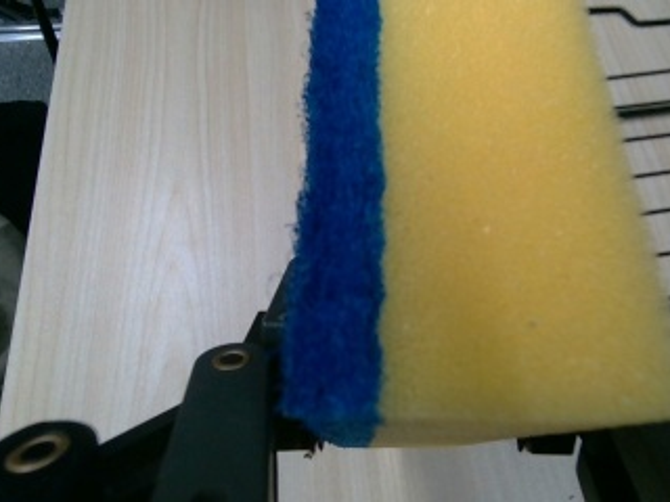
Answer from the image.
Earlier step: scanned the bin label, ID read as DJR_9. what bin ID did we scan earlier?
DJR_9
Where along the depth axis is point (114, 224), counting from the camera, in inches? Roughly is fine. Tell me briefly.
Close to 9 in.
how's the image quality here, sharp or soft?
A bit soft and grainy
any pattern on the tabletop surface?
Yes, it has a pale wood-grain pattern with fine streaks.
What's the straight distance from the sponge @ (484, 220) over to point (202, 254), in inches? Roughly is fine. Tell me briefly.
I get 7 in.
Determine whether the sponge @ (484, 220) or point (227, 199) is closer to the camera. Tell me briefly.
It's the sponge @ (484, 220).
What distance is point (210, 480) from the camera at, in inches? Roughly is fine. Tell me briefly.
It's about 2 in away.
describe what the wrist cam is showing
A black gripper is at a yellow and blue sponge above a light wood-look table, with black wire bars at the right edge.
